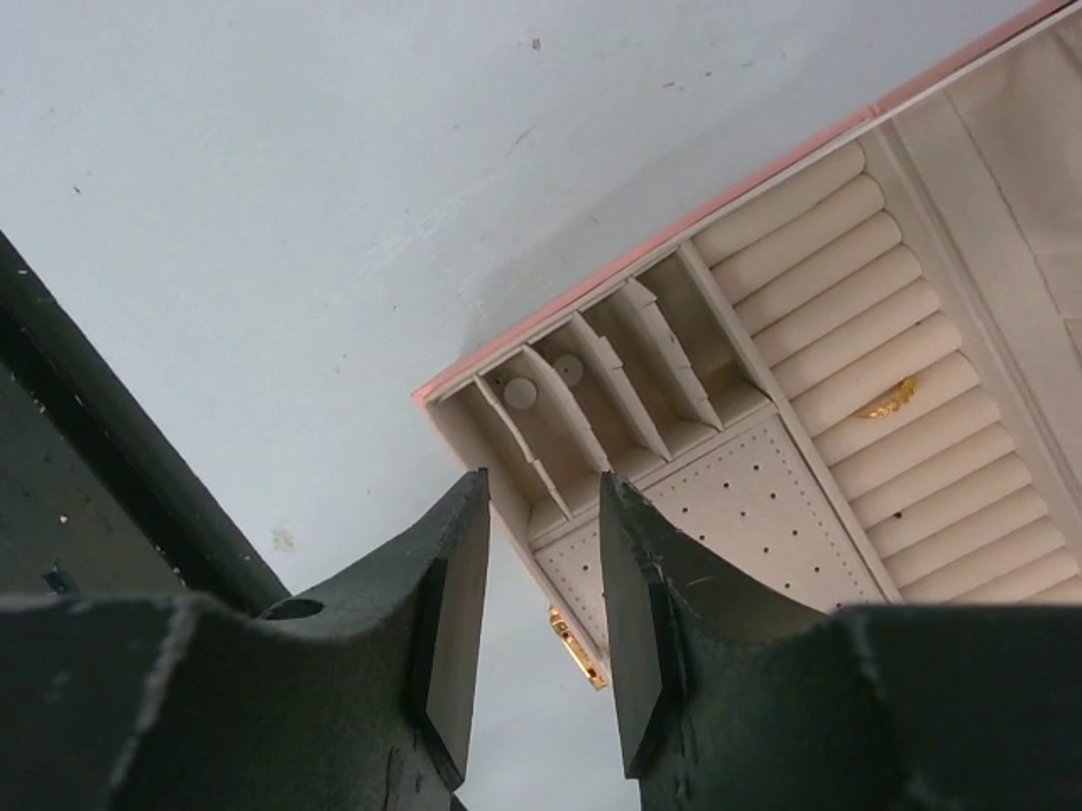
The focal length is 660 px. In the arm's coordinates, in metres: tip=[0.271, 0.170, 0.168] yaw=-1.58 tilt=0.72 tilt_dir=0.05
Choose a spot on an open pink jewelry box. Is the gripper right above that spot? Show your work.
Open pink jewelry box: pixel (508, 347)
Going straight down, the gripper lands at: (561, 416)
Gap right in the picture ≈ -0.016 m
Gap up in the picture ≈ 0.026 m
Picture right, in the arm's axes = (cos(yaw), sin(yaw)) = (cos(-1.58), sin(-1.58)) = (-0.009, -1.000)
Picture up, in the arm's axes = (-sin(yaw), cos(yaw)) = (1.000, -0.009)
Move = gap right × picture right + gap up × picture up = -0.016 × (-0.009, -1.000) + 0.026 × (1.000, -0.009) = (0.026, 0.016) m
Target = tip + move = (0.271, 0.170) + (0.026, 0.016) = (0.297, 0.186) m
Distance to move = √(0.026² + 0.016²) = 0.031 m
Lined up (within 0.02 m)? 0.031 ≥ 0.02, so no
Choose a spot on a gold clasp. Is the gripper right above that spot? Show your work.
Gold clasp: pixel (575, 646)
Going straight down, the gripper lands at: (561, 416)
Gap right in the picture ≈ 0.005 m
Gap up in the picture ≈ -0.084 m
Picture right, in the arm's axes = (cos(yaw), sin(yaw)) = (cos(-1.58), sin(-1.58)) = (-0.009, -1.000)
Picture up, in the arm's axes = (-sin(yaw), cos(yaw)) = (1.000, -0.009)
Move = gap right × picture right + gap up × picture up = 0.005 × (-0.009, -1.000) + (-0.084) × (1.000, -0.009) = (-0.084, -0.004) m
Target = tip + move = (0.271, 0.170) + (-0.084, -0.004) = (0.187, 0.166) m
Distance to move = √((-0.084)² + (-0.004)²) = 0.084 m
Lined up (within 0.02 m)? 0.084 ≥ 0.02, so no
